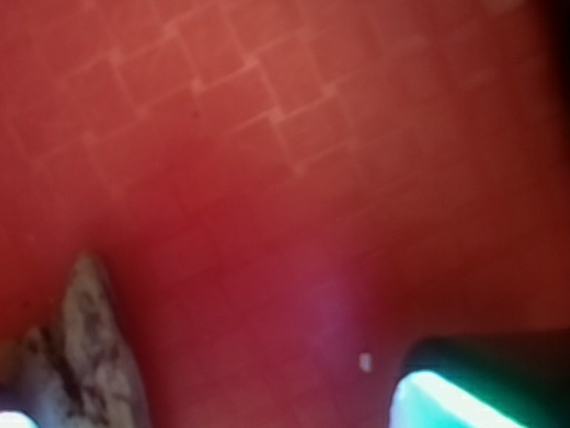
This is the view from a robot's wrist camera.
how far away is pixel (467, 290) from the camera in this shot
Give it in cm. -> 8.6 cm.
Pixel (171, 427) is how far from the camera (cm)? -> 8.0 cm.
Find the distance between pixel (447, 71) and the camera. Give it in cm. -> 8.0 cm.
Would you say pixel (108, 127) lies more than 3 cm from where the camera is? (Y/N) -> Y.
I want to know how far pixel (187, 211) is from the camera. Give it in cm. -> 7.6 cm.
